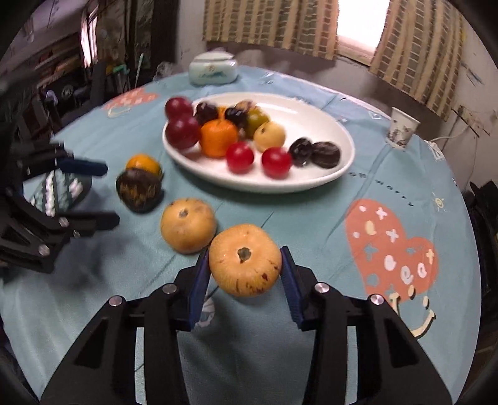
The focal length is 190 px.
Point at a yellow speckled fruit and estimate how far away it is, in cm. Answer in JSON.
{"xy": [187, 224], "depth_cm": 13.5}
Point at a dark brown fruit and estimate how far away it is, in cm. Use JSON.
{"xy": [139, 189], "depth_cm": 15.4}
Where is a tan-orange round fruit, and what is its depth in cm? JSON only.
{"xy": [245, 260], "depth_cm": 10.1}
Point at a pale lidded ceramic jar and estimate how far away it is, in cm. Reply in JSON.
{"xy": [213, 69], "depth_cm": 38.5}
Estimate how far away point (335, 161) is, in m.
0.20
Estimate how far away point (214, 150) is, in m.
0.20
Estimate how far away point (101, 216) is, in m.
0.11
